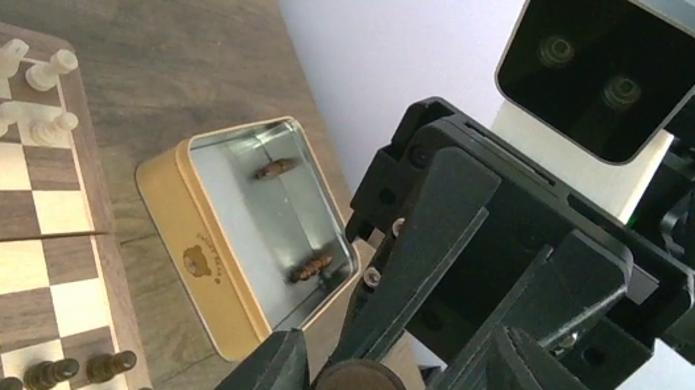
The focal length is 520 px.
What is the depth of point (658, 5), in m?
0.111
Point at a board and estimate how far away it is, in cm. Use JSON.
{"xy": [49, 294], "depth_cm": 29.2}
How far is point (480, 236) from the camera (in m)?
0.153
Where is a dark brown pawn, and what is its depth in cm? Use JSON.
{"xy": [104, 366], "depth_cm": 29.2}
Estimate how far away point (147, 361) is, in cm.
35.7
